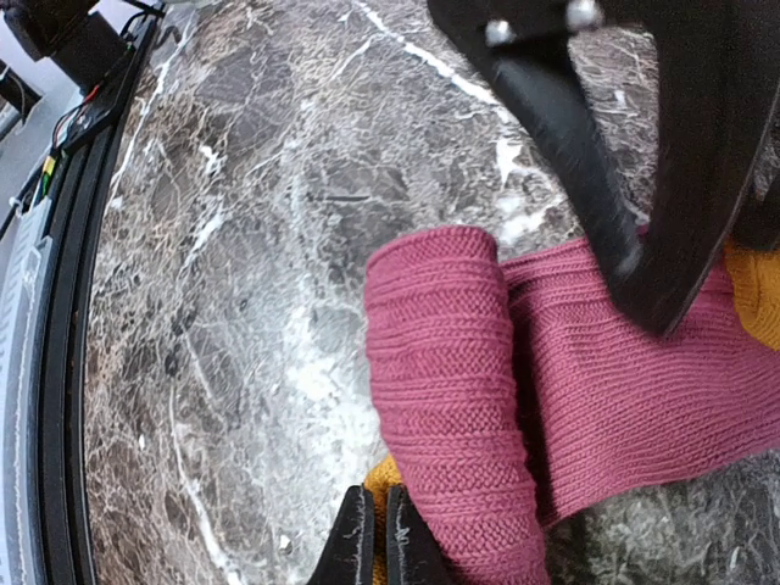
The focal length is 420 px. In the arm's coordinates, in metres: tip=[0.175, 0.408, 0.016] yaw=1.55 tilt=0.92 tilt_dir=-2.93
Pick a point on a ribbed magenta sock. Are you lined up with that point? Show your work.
Ribbed magenta sock: pixel (475, 338)
Spot straight below the gripper: (379, 505)
Gap right in the picture ≈ 0.027 m
Gap up in the picture ≈ 0.032 m
Picture right, in the arm's axes = (cos(yaw), sin(yaw)) = (cos(1.55), sin(1.55)) = (0.021, 1.000)
Picture up, in the arm's axes = (-sin(yaw), cos(yaw)) = (-1.000, 0.021)
Move = gap right × picture right + gap up × picture up = 0.027 × (0.021, 1.000) + 0.032 × (-1.000, 0.021) = (-0.031, 0.028) m
New position = tip + move = (0.175, 0.408) + (-0.031, 0.028) = (0.144, 0.436) m
Distance to move = √((-0.031)² + 0.028²) = 0.042 m
Lined up (within 0.02 m)? 0.042 ≥ 0.02, so no
